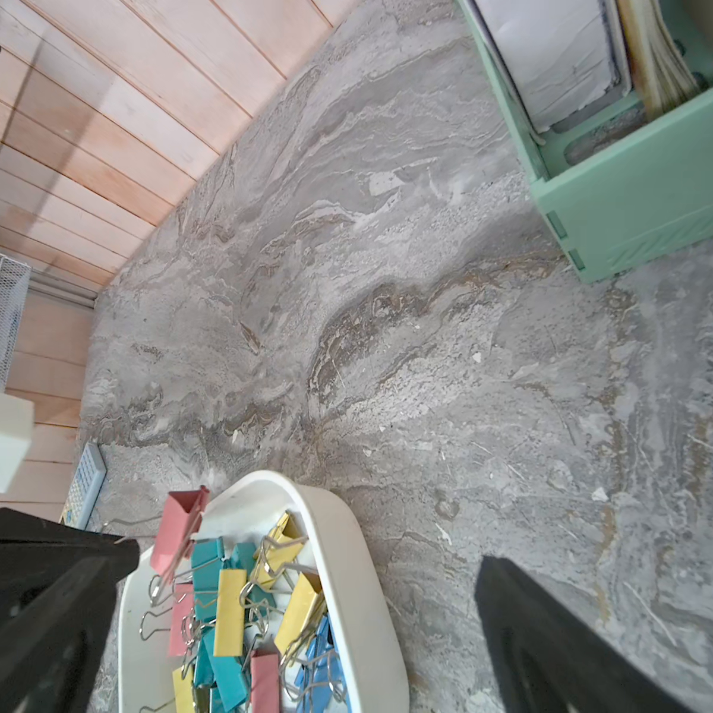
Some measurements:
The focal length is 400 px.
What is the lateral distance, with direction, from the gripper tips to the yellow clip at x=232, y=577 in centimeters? left: 5.2 cm
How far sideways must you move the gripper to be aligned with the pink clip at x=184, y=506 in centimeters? left: 7.1 cm
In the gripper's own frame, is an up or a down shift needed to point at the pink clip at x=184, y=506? down
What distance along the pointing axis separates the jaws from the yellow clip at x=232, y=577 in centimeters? 13.5 cm
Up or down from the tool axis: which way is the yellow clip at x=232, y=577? down
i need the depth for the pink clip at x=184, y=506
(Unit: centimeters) 24.2 cm
